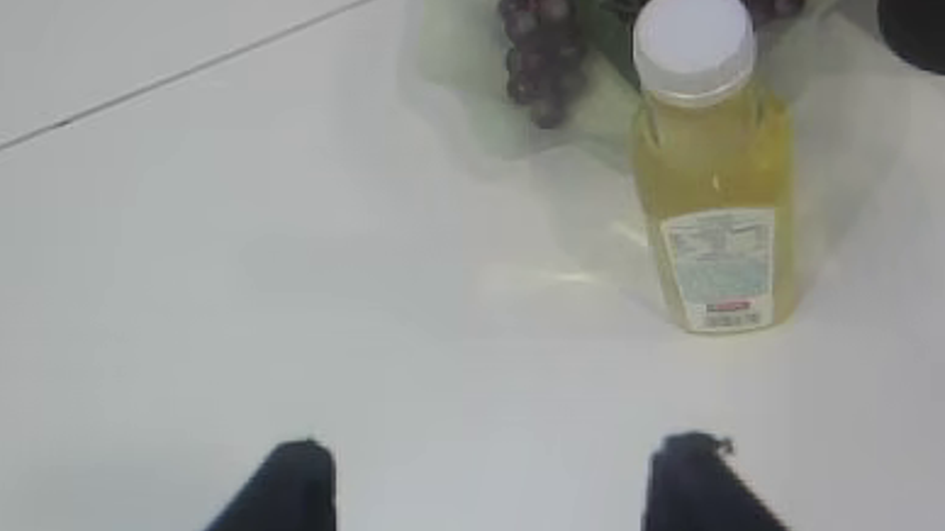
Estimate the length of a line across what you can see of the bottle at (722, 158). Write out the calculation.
True span ≈ 5.9 cm
Edge pixels: (634, 161), (792, 157)
Span in pixels = √((792 − 634)² + (161 − 157)²) = 158 px
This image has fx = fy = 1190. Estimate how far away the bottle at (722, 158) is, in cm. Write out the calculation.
Distance from the camera = focal length × true span ÷ span in pixels = 1190 × 5.9 ÷ 158 = 44.4 cm
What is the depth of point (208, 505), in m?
0.587
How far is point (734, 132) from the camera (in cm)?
43.1
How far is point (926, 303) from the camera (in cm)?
54.5
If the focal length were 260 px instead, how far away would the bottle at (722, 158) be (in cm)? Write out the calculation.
Distance from the camera = focal length × true span ÷ span in pixels = 260 × 5.9 ÷ 158 = 9.7 cm
